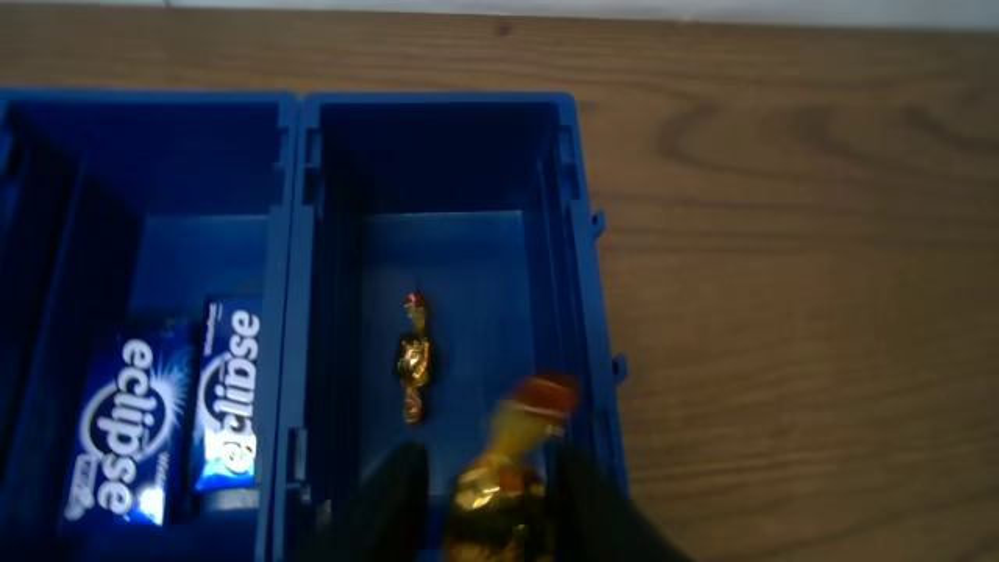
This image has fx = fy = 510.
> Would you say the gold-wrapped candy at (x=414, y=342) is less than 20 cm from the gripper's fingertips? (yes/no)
Yes.
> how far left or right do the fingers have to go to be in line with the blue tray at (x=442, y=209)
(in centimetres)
3.0 cm to the left.
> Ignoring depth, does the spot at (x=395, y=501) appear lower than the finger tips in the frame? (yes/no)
Yes.
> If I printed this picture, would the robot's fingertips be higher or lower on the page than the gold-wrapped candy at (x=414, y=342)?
Lower.
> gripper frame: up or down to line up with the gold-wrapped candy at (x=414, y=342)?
Down.
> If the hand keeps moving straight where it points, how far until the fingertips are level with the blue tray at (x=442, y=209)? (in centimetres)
Around 16.7 cm.
